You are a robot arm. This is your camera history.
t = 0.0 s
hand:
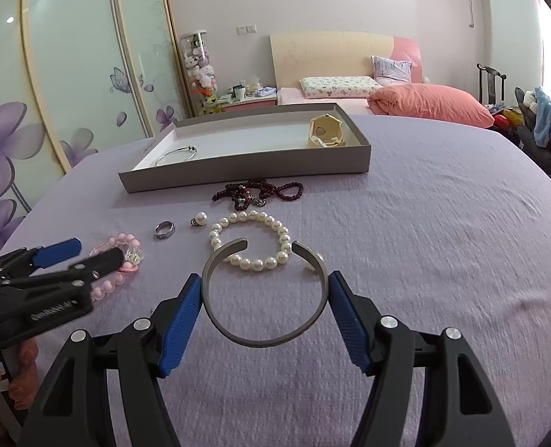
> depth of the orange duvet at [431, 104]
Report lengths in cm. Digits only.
86.7
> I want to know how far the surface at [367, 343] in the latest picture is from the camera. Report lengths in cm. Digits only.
6.6
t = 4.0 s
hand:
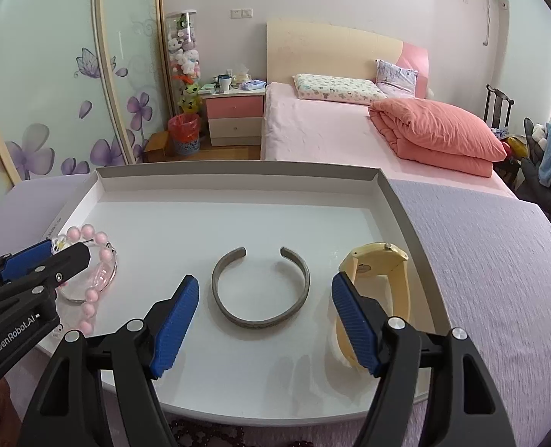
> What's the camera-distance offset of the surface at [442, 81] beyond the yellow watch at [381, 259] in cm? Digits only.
140.0
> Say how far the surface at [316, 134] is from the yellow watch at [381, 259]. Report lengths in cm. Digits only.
98.6
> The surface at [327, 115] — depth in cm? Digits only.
118.5
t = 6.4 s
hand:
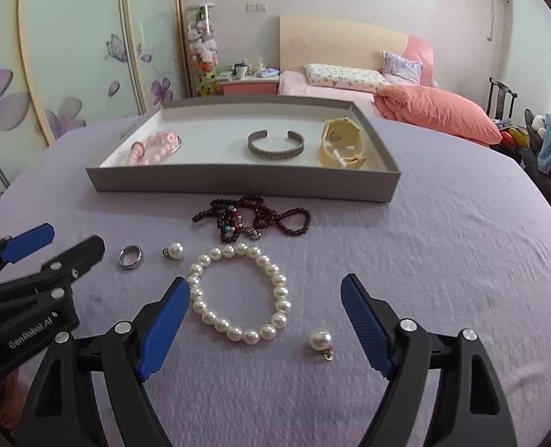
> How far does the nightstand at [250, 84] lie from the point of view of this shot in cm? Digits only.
158.8
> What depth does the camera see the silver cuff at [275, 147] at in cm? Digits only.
26.4
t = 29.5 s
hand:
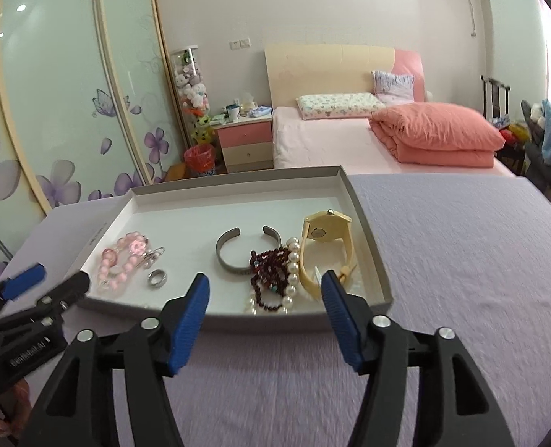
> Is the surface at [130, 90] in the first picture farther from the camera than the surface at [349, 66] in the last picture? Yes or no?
No.
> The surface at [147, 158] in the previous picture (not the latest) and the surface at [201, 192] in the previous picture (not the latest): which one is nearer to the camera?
surface at [201, 192] in the previous picture (not the latest)
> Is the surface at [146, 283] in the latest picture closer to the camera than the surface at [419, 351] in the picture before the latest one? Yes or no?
No.
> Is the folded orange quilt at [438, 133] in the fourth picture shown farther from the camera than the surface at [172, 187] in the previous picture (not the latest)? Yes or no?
Yes.
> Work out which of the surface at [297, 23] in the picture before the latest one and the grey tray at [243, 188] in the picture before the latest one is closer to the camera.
grey tray at [243, 188] in the picture before the latest one
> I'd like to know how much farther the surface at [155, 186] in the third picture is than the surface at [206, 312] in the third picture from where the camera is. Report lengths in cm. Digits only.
7.2
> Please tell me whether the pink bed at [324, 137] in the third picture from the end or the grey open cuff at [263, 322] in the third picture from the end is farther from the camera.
pink bed
